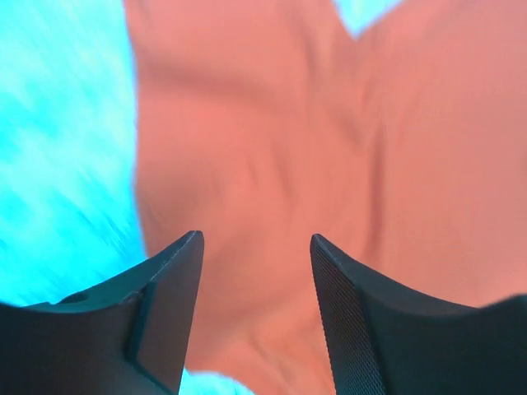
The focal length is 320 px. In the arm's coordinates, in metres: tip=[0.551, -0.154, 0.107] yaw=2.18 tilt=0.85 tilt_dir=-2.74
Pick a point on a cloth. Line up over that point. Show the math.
Cloth: at (288, 129)
Spot straight below the gripper: (226, 217)
Offset right in the image ≈ 0.048 m
Offset up in the image ≈ 0.067 m
Image right, in the arm's axes = (cos(yaw), sin(yaw)) = (cos(2.18), sin(2.18)) = (-0.572, 0.820)
Image up, in the arm's axes = (-sin(yaw), cos(yaw)) = (-0.820, -0.572)
Move = offset right × image right + offset up × image up = 0.048 × (-0.572, 0.820) + 0.067 × (-0.820, -0.572) = (-0.082, 0.001) m
Goal = tip + move = (0.551, -0.154) + (-0.082, 0.001) = (0.469, -0.153) m
Length of the move = √((-0.082)² + 0.001²) = 0.082 m
Lined up before the move (within 0.02 m)? 0.082 ≥ 0.02, so no
